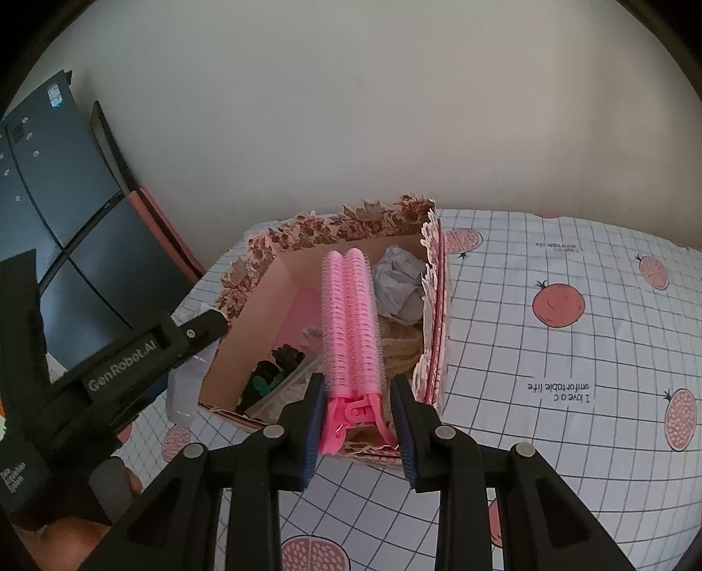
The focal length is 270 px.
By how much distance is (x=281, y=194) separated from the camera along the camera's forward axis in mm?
618

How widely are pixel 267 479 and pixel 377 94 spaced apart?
19.28 inches

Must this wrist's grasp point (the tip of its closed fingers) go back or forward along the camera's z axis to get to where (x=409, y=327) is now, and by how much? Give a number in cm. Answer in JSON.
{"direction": "forward", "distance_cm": 11.4}

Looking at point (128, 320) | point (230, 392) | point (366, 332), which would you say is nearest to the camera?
point (366, 332)

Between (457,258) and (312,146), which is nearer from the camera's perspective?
(457,258)

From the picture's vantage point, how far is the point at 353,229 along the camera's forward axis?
28.2cm

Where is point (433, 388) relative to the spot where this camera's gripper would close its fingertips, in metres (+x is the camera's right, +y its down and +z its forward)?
(0.044, 0.010, 0.018)

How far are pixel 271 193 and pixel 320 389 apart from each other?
25.84 inches

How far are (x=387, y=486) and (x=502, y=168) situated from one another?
0.454 metres

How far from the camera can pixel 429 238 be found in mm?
189

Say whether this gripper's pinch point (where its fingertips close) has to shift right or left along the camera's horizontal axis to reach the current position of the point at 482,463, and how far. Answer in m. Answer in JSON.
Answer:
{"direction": "right", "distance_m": 0.035}

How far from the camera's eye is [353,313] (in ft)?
0.400

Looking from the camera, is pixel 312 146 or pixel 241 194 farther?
pixel 241 194

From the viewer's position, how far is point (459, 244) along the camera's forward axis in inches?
13.14

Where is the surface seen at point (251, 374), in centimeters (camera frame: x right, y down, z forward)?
(-11.8, 7.4, 28.5)

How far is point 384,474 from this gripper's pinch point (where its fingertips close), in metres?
0.113

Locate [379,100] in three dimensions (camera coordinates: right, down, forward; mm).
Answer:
(40, -343, 348)

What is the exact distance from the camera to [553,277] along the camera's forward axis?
0.804 ft

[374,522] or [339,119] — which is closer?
[374,522]

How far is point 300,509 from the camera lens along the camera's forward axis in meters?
0.181

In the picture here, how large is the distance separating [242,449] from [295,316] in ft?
0.937

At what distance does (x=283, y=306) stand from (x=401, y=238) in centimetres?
17.4

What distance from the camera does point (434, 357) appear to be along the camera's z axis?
15.3cm

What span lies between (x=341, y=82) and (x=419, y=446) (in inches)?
19.97

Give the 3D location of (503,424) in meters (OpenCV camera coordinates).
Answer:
(0.118, 0.092, 0.178)

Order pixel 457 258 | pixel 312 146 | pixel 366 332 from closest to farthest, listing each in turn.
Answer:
pixel 366 332 → pixel 457 258 → pixel 312 146

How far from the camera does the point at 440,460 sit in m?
0.063
